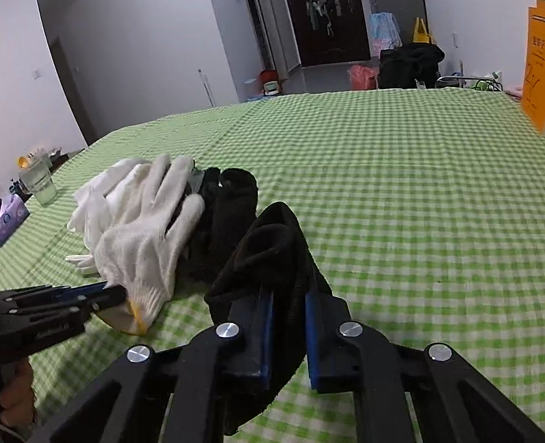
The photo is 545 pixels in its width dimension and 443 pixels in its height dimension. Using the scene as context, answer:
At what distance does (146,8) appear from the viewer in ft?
7.757

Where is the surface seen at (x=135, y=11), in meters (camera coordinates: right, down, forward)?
(-1.660, -2.384, 2.413)

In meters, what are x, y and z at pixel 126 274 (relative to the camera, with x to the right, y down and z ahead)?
(-0.143, 0.054, 0.254)

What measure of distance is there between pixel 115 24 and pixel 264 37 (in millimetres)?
2016

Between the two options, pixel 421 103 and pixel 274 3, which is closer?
pixel 421 103

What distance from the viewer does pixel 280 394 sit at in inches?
6.61

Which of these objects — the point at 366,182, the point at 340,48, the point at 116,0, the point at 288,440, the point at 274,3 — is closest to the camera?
the point at 288,440

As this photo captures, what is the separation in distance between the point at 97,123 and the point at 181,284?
468.0 centimetres

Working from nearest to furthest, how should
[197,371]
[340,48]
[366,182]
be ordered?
[197,371], [366,182], [340,48]

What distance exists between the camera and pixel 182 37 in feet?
8.308

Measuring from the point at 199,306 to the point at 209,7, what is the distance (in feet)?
9.890

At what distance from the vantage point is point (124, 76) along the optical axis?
120.39 inches

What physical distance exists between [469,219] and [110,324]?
0.355 m

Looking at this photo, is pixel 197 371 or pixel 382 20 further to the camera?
pixel 382 20

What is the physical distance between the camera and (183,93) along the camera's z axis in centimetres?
299.8

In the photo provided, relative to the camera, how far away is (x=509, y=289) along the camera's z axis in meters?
0.168

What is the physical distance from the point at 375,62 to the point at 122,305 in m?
4.690

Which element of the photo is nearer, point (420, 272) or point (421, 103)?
point (420, 272)

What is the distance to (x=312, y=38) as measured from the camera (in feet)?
13.301

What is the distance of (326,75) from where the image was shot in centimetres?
366.7

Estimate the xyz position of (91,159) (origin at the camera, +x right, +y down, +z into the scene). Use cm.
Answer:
(-54.9, -17.4, 73.4)

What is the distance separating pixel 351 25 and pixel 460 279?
15.916 feet

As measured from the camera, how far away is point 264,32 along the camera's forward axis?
3288 mm
